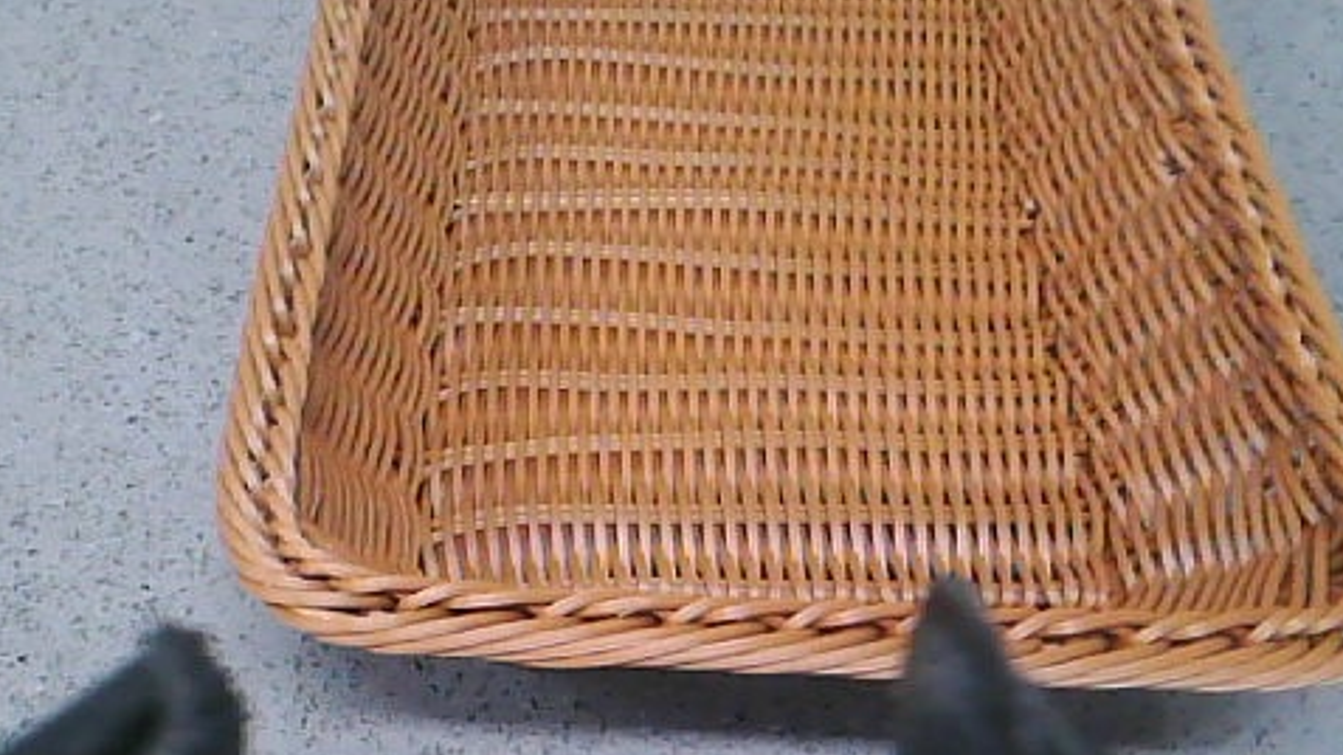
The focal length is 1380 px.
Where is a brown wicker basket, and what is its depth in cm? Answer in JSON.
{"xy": [784, 238], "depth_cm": 39.3}
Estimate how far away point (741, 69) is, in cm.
44.0
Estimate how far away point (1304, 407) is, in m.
0.304
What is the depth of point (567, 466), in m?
0.343
